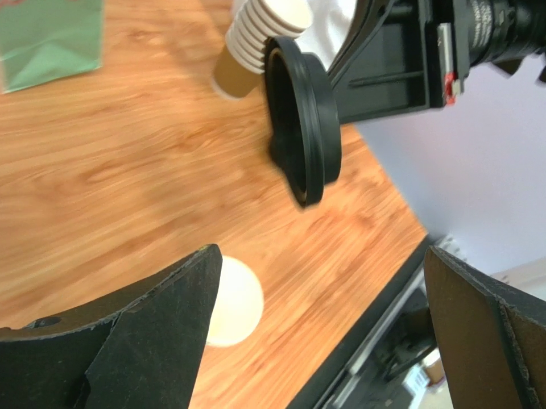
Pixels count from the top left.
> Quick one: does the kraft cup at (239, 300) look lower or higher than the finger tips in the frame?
Lower
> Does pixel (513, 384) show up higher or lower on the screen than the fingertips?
Lower
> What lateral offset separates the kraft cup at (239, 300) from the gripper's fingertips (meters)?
Left by 0.087 m
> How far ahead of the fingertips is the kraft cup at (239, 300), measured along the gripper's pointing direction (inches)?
3.5 in
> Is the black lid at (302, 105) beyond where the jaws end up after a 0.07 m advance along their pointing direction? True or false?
False
